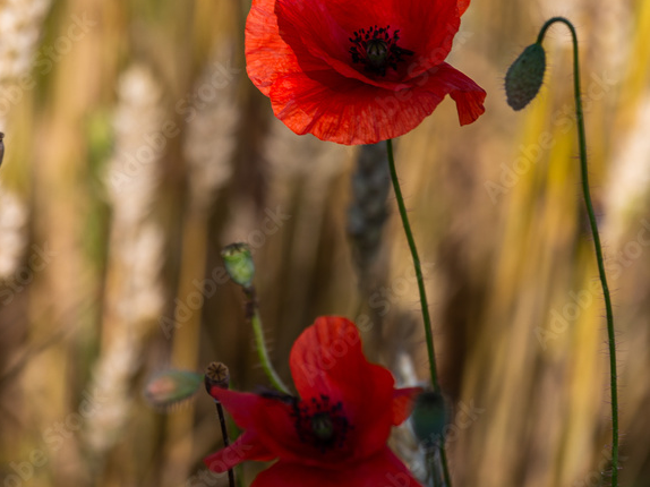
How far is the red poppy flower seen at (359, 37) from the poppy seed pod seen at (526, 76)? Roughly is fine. roughly 5cm
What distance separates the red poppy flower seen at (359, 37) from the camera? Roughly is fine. roughly 38cm
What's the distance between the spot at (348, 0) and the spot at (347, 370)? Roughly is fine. roughly 10cm
